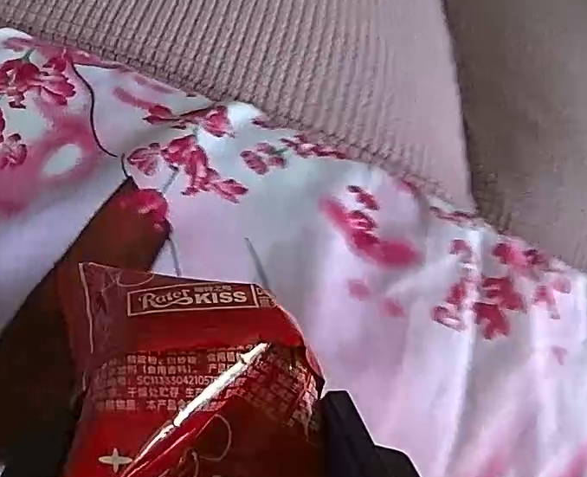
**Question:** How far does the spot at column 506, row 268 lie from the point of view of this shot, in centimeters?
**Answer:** Roughly 24.0cm

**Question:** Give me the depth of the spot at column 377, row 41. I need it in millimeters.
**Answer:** Roughly 326mm

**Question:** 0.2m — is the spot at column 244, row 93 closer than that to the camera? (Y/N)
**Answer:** N

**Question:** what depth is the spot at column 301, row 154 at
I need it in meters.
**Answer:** Roughly 0.225m

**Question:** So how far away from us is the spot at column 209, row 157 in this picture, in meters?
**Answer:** Roughly 0.203m

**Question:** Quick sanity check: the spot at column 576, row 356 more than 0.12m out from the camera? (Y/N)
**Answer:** Y

